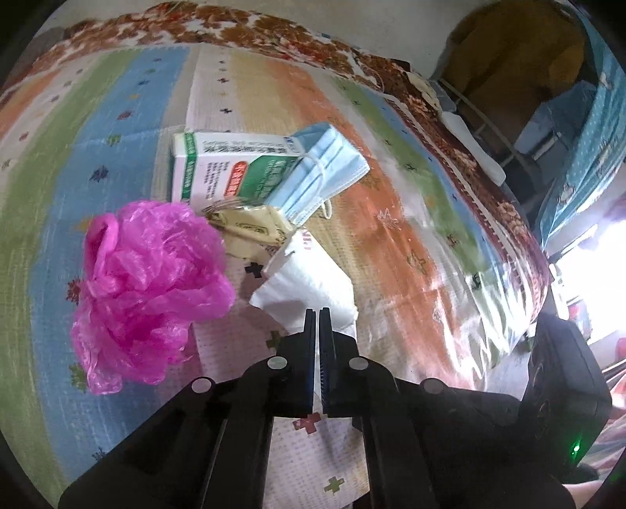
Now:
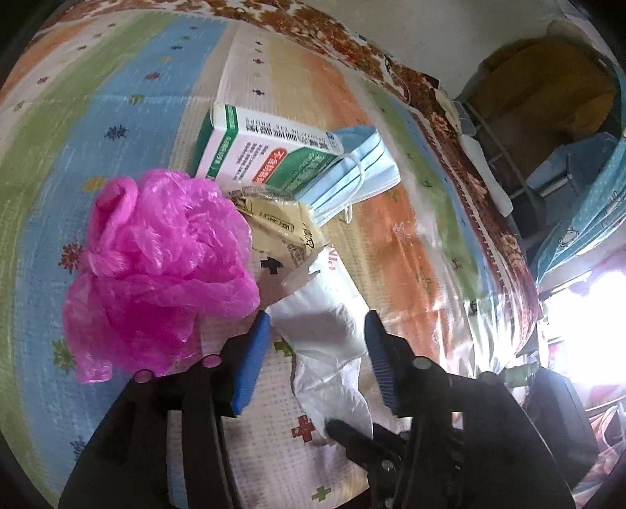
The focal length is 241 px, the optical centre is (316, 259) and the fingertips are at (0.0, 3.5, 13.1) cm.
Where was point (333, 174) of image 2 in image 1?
[295, 175]
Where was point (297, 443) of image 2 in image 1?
[301, 436]
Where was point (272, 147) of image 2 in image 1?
[233, 162]
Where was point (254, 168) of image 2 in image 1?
[222, 184]
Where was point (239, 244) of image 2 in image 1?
[214, 253]
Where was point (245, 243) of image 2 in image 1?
[219, 252]
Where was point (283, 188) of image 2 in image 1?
[255, 196]
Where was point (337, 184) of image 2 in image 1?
[302, 184]
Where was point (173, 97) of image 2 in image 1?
[146, 131]
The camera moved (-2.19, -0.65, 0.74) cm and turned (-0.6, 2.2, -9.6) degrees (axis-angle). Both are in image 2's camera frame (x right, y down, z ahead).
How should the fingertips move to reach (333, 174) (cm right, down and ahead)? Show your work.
In image 1: (295, 175)
Lens distortion: small
With the camera's turn undone = (295, 175) rotated by (0.6, -2.2, 9.6) degrees = (300, 169)
Shift in x = 300 - 333 = -33 px
Pixels from centre = 300 - 316 = -16 px
Depth = (focal length * move right - pixels from centre * move ahead) / shift = (241 * (-2.19) - (-16) * 0.74) / (-33) = (-527.79 - (-11.84)) / (-33) = -515.95 / (-33) = 15.6 cm
Right of the camera ≈ 1.1 cm
Down from the camera ≈ -5.7 cm
Offset = (right, down, depth) - fingertips = (1.1, -5.7, 15.6) - (0.0, 3.5, 13.1) = (1.1, -9.2, 2.5) cm
Between the fingers? no
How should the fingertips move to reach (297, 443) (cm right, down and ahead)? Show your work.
In image 1: (301, 436)
Lens distortion: too large to triangulate
Depth by eye ≈ 12.0 cm
Right of the camera ≈ -1.2 cm
Down from the camera ≈ 11.8 cm
Offset = (right, down, depth) - fingertips = (-1.2, 11.8, 12.0) - (0.0, 3.5, 13.1) = (-1.2, 8.3, -1.1) cm
Between the fingers? no
